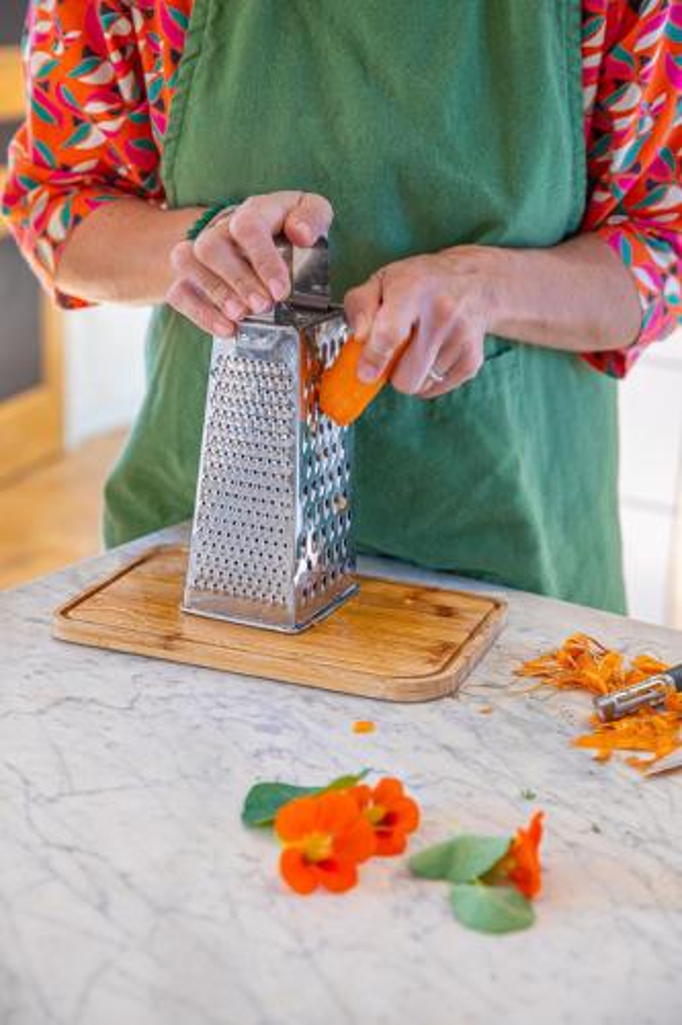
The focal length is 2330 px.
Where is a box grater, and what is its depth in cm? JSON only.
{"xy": [273, 466], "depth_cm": 141.3}
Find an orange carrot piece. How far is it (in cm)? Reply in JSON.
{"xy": [349, 384], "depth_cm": 138.2}
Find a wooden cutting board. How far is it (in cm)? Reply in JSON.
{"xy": [316, 657], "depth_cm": 136.3}
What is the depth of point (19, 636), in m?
1.40
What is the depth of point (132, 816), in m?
1.21
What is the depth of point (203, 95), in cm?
149.6
